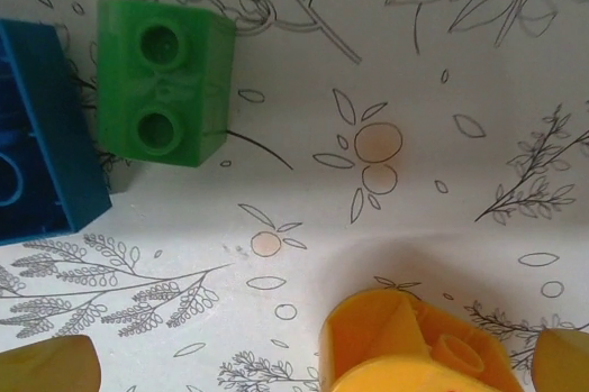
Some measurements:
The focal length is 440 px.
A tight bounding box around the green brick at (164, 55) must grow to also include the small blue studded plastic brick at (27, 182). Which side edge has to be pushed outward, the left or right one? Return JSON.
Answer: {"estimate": "left"}
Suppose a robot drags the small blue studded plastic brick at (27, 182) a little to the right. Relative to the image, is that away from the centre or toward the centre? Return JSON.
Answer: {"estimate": "toward the centre"}
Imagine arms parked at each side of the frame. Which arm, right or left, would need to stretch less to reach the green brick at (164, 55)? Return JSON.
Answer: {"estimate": "left"}
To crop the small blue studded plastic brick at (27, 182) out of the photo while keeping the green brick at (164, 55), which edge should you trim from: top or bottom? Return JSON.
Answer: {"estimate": "bottom"}
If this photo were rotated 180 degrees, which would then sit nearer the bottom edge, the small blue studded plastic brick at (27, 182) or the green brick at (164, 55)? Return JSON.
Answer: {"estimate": "the green brick"}
